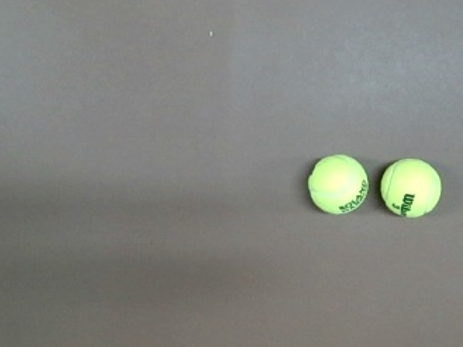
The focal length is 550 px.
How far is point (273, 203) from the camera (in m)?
0.66
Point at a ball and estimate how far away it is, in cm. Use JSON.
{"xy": [339, 183], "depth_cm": 59.1}
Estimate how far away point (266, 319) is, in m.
0.67
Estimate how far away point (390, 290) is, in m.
0.67
